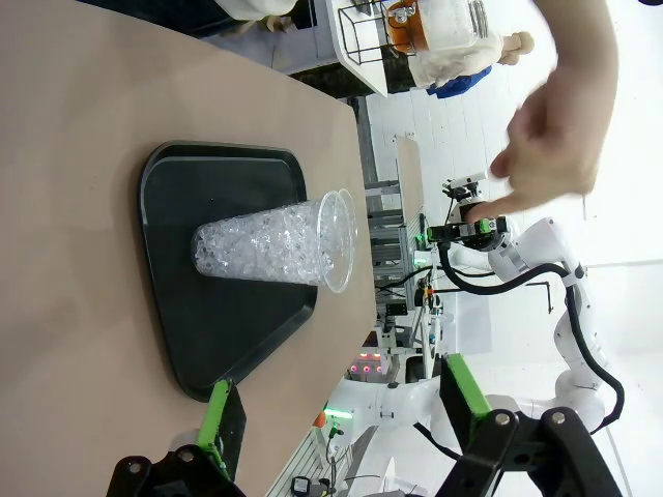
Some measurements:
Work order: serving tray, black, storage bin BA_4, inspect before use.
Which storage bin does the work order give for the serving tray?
BA_4

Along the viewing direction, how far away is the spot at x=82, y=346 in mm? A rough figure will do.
~236 mm.

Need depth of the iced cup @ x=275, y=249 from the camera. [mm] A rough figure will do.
~315 mm.

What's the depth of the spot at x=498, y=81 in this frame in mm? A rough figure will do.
~3541 mm.

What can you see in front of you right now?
A clear plastic cup full of ice-like pieces is on a black tray on a brown table, with a person's hand, a white robot arm and other equipment in the background.

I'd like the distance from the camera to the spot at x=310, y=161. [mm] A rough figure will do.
~650 mm.

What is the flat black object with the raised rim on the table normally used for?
Carrying or serving items

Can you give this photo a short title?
Cup on a Black Tray

